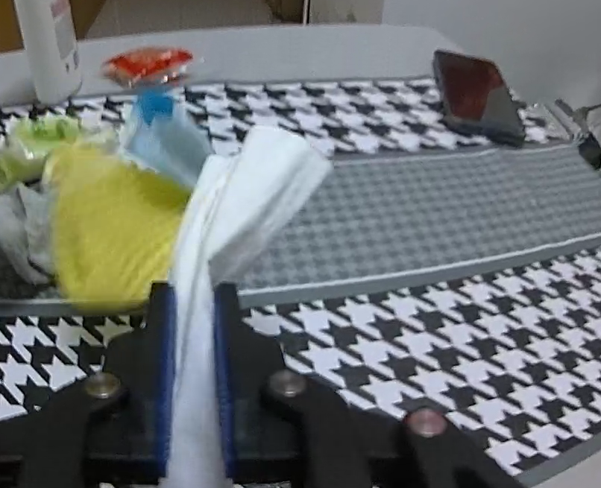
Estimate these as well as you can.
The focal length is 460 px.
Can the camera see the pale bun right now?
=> no
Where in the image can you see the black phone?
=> 479,97
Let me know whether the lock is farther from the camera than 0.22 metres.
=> no lock in this image
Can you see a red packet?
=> yes
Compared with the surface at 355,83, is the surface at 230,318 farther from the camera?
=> no
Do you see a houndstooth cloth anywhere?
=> yes
